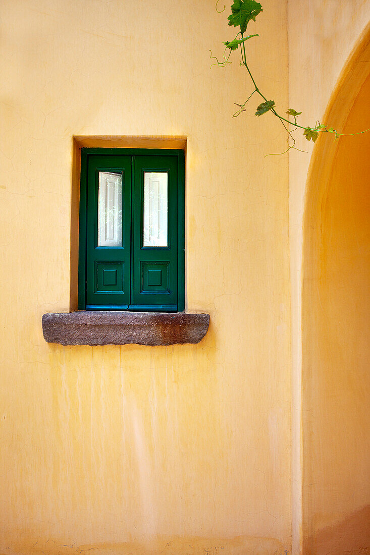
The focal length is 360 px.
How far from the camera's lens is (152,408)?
6.81ft

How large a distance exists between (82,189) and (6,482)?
178 centimetres

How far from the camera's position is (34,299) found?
2088 mm

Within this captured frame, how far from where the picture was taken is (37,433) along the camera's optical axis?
206 cm

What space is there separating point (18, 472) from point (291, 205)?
2.20 metres

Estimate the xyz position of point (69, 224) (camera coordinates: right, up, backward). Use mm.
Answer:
(-677, 310, -2104)

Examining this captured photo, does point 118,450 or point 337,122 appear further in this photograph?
point 118,450

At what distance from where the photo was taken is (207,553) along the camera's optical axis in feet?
6.64

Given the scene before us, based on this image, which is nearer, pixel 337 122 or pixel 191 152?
pixel 337 122

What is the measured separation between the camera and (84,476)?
2.05m

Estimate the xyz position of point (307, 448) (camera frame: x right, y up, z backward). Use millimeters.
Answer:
(658, -924, -1928)

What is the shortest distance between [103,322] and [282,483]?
1381 millimetres

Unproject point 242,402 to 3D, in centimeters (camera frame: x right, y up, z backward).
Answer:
(33, -73, -208)

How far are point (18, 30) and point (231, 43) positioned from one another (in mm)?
1411

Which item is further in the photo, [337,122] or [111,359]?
[111,359]

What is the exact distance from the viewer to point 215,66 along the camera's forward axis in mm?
2115

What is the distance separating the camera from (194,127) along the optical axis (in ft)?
6.93

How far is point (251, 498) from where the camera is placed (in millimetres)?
2043

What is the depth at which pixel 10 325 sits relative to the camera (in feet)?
6.84

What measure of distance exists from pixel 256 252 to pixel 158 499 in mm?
1532

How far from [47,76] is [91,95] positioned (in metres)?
0.28
